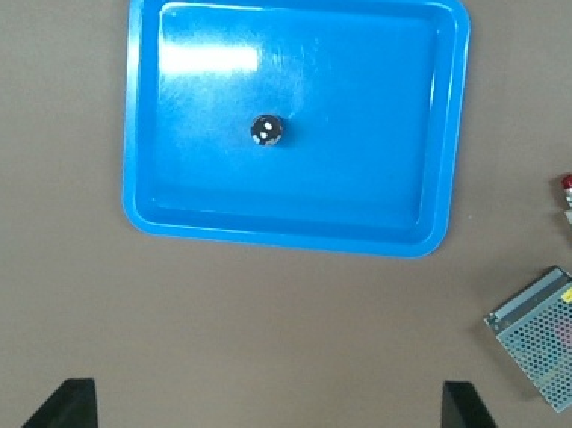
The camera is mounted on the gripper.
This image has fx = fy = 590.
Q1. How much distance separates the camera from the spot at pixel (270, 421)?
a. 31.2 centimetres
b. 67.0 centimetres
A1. b.

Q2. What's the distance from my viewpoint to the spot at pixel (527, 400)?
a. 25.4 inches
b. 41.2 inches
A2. a.

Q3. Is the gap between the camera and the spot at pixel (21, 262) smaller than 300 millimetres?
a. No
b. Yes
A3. a.

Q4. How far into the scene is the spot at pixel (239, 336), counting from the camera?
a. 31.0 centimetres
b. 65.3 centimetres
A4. b.

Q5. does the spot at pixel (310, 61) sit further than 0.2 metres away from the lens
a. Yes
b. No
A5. a.

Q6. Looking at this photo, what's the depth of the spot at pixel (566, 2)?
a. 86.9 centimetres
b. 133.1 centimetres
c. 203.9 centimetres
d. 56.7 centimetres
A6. d.

